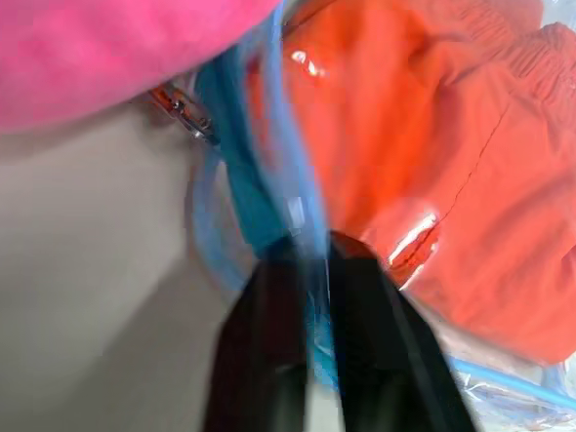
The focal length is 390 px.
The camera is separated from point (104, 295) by 8.7 cm.
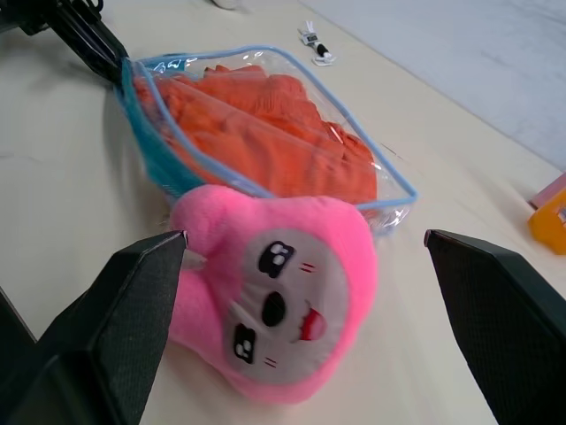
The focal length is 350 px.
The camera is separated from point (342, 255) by 13.9 cm.
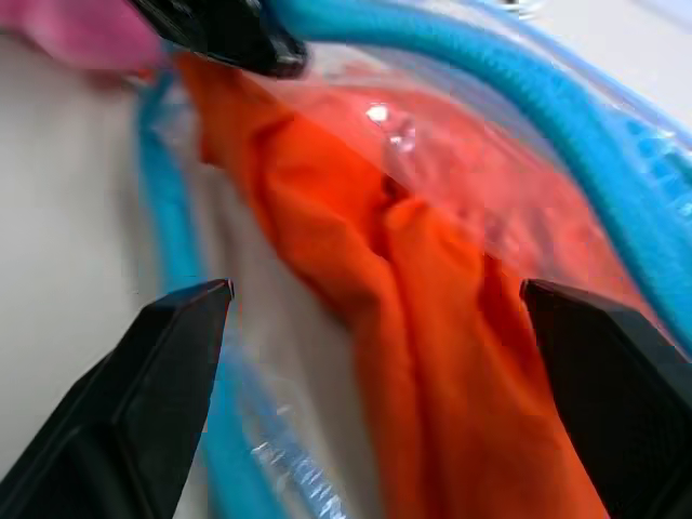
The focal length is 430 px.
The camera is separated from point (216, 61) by 11.0 cm.
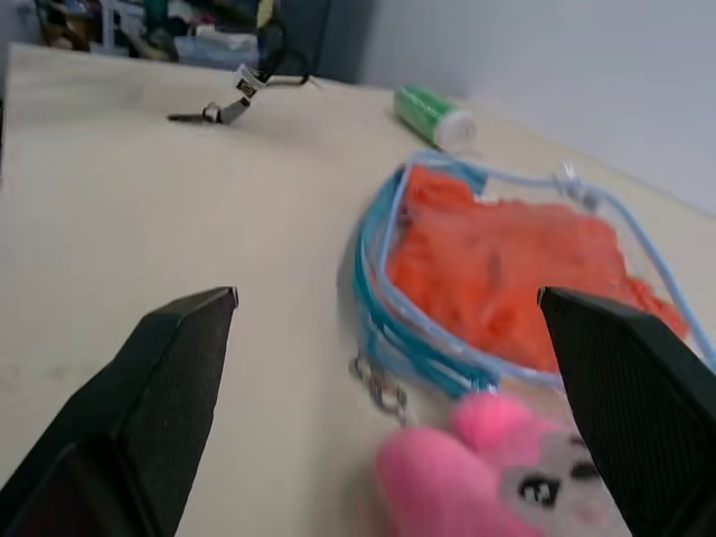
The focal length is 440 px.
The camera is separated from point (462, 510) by 12.7 cm.
